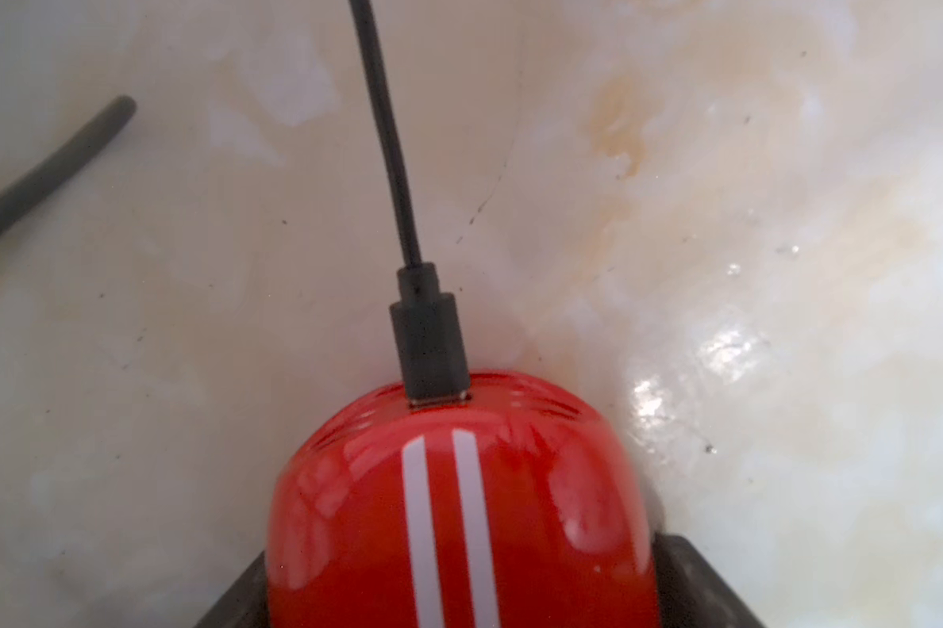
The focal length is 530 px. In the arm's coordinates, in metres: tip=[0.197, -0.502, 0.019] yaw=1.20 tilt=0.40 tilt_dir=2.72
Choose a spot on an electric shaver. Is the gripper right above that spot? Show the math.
Electric shaver: pixel (462, 562)
Where the gripper would land: (467, 580)
Error right in the picture ≈ -0.001 m
Error up in the picture ≈ 0.019 m
Picture right, in the arm's axes = (cos(yaw), sin(yaw)) = (cos(1.20), sin(1.20)) = (0.362, 0.932)
Picture up, in the arm's axes = (-sin(yaw), cos(yaw)) = (-0.932, 0.362)
Move = error right × picture right + error up × picture up = -0.001 × (0.362, 0.932) + 0.019 × (-0.932, 0.362) = (-0.018, 0.006) m
Target = tip + move = (0.197, -0.502) + (-0.018, 0.006) = (0.179, -0.496) m
Length of the move = √((-0.018)² + 0.006²) = 0.019 m
Lined up (within 0.02 m)? 0.019 < 0.02, so yes
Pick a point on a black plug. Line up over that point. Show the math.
Black plug: pixel (429, 348)
Where the gripper would land: (467, 580)
Error right in the picture ≈ -0.006 m
Error up in the picture ≈ 0.042 m
Picture right, in the arm's axes = (cos(yaw), sin(yaw)) = (cos(1.20), sin(1.20)) = (0.362, 0.932)
Picture up, in the arm's axes = (-sin(yaw), cos(yaw)) = (-0.932, 0.362)
Move = error right × picture right + error up × picture up = -0.006 × (0.362, 0.932) + 0.042 × (-0.932, 0.362) = (-0.041, 0.010) m
Target = tip + move = (0.197, -0.502) + (-0.041, 0.010) = (0.156, -0.492) m
Length of the move = √((-0.041)² + 0.010²) = 0.042 m
Lined up before the move (within 0.02 m)? 0.042 ≥ 0.02, so no
